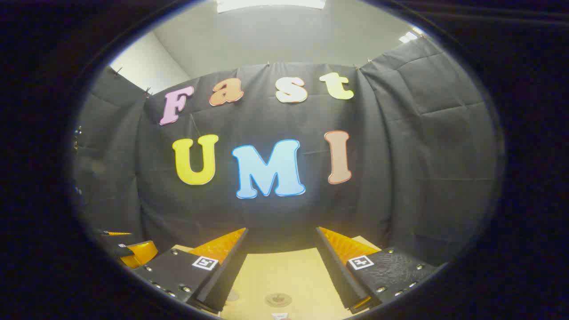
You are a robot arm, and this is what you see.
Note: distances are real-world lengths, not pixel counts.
Operator: What's the as-the-crow-flies distance from the spot at (235, 68) to the spot at (213, 119)?
Robot: About 53.1 cm, straight-line.
Operator: How far away does the spot at (359, 120) sit from the point where this was shot?
Robot: Looks like 76.8 cm.
Operator: With the spot at (242, 200) as zero, what's the depth of the spot at (235, 68)?
Robot: My estimate is 14.3 cm.
